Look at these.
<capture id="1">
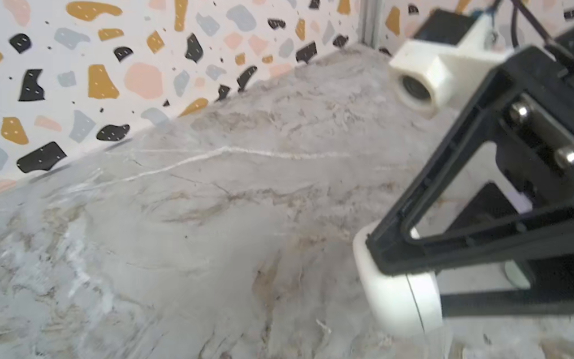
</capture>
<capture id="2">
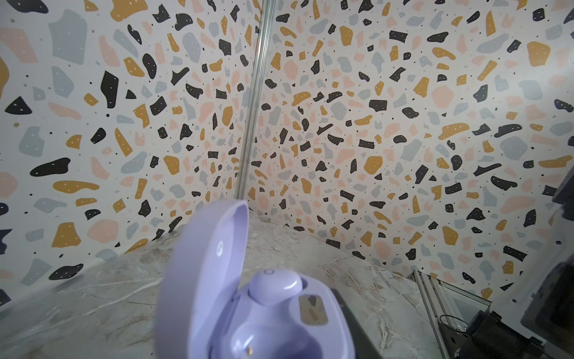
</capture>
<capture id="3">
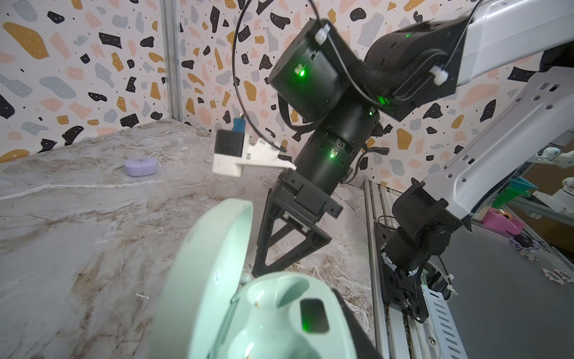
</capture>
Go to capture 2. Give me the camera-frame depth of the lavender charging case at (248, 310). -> 7.9cm
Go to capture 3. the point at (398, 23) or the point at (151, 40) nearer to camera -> The point at (398, 23)
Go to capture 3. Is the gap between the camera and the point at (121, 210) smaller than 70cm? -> Yep
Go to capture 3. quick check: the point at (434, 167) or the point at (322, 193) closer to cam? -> The point at (322, 193)
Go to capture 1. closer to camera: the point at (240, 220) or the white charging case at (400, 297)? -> The white charging case at (400, 297)
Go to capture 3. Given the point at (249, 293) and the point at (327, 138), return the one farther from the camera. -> The point at (327, 138)
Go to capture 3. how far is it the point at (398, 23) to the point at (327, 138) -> 49.9cm
